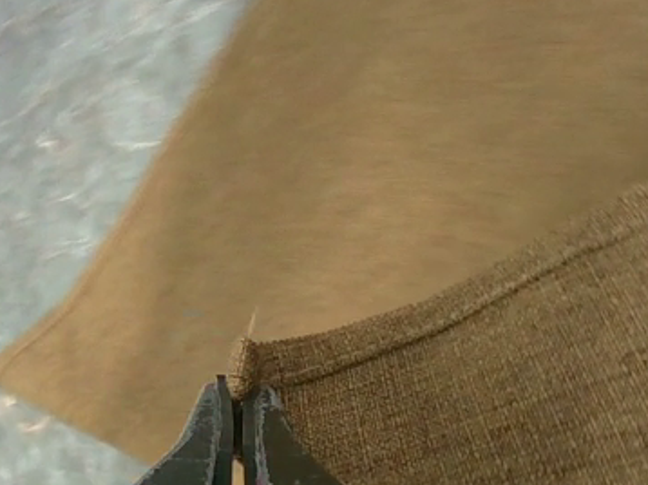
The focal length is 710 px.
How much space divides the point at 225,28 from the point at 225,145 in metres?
0.053

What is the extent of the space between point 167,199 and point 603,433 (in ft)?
0.726

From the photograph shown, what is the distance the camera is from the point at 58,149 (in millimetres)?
407

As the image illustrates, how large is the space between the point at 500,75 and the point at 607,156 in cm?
4.2

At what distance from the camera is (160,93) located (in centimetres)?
34.1

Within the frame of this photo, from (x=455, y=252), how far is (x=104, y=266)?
0.670 ft

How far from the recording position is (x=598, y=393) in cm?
16.8

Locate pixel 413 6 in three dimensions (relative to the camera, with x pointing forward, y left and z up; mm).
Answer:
(244, -29, 77)

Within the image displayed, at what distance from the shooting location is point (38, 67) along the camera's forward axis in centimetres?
43.2

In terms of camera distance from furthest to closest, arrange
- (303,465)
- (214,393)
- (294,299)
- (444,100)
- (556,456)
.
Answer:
(294,299)
(444,100)
(556,456)
(214,393)
(303,465)

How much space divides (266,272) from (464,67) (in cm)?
10.5

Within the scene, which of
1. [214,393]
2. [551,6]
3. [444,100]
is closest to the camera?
[214,393]

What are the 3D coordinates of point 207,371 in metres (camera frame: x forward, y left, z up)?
(0.298, 0.050, -0.056)

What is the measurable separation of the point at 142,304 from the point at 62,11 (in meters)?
0.199

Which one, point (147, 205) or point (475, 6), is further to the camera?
point (147, 205)

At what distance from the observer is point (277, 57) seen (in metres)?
0.286

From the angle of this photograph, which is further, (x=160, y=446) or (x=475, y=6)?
(x=160, y=446)

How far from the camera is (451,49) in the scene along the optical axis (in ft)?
0.764

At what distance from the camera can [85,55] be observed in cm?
39.4

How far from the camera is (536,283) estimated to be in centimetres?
18.4

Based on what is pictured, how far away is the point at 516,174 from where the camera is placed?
214 millimetres

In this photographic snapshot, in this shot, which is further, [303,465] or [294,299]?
[294,299]

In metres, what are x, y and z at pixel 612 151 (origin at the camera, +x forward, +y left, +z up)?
(0.197, -0.076, 0.024)
